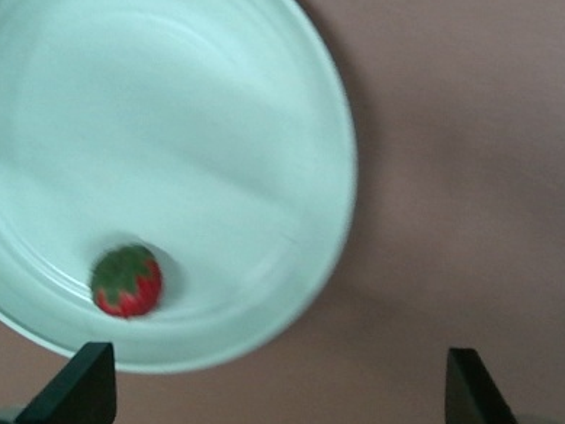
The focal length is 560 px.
> how far is it the pale mint-green plate at (283, 60) to the point at (106, 260)
(in cm)
12.2 centimetres.
> How far off is the pale mint-green plate at (283, 60) from whoever took this picture? (in cm)
22.0 centimetres.
> Can you tell how far the point at (263, 347) is from the camera? (in cm)
28.2 centimetres.
> what is distance of the point at (485, 352) to the camera
(in cm)
26.3 centimetres.
> what is distance of the point at (106, 260) to the camera
(in cm)
26.2 centimetres.
> What distance separates the point at (559, 331) from the camera? (in cm)
25.3 centimetres.
> From the camera's point of view, is the point at (151, 289) more than 40 centimetres away? (yes/no)
No.
